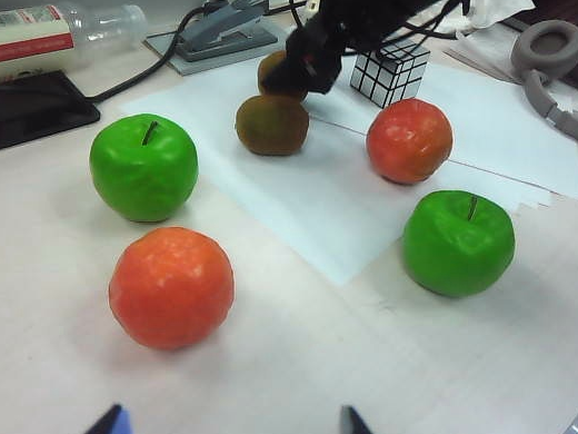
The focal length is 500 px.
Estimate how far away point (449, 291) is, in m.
0.375
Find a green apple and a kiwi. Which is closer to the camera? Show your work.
Green apple: at (142, 157), depth ~ 36.4 cm
Kiwi: at (270, 121), depth ~ 46.4 cm
Compare the depths: 36.4 < 46.4
Closer: green apple
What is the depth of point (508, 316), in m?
0.393
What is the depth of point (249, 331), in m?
0.352
